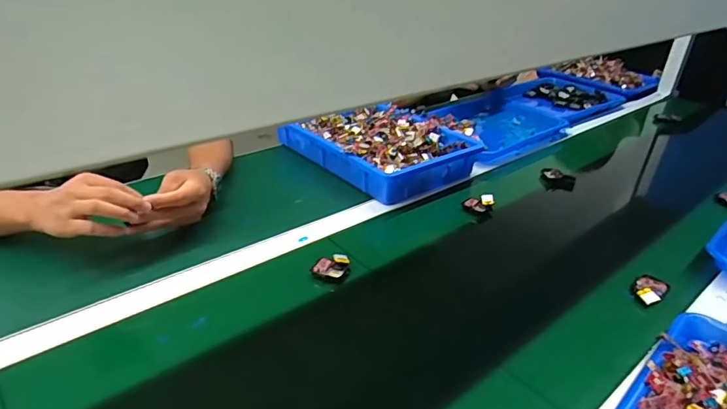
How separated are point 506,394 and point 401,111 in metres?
0.660

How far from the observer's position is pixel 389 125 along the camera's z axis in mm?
987

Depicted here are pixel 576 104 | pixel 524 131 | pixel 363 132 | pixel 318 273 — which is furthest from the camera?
pixel 576 104

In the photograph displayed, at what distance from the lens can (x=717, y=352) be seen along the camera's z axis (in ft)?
1.722

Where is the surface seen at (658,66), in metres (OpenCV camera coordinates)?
(0.878, -0.411, 1.456)

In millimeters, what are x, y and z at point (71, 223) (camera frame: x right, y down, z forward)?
(-346, 22, 580)

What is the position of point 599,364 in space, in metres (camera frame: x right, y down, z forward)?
(0.251, 0.171, 0.521)

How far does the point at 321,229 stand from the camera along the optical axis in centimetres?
71.8

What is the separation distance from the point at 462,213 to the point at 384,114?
1.074 feet

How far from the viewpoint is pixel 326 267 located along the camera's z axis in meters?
0.644

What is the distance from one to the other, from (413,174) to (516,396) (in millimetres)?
406

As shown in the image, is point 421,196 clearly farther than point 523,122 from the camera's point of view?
No

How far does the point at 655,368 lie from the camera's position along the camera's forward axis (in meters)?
0.470

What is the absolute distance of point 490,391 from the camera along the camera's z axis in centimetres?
48.8

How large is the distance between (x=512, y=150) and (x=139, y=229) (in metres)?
0.718

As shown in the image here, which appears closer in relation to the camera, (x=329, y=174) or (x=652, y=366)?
(x=652, y=366)

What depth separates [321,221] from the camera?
0.742m

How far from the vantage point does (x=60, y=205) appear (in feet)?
1.913

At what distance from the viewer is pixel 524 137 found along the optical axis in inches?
43.15

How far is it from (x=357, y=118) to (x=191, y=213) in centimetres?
48.3

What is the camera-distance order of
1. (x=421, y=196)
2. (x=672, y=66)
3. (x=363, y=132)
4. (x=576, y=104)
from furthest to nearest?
(x=672, y=66) → (x=576, y=104) → (x=363, y=132) → (x=421, y=196)

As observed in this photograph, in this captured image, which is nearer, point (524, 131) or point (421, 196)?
point (421, 196)

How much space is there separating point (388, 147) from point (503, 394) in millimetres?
499
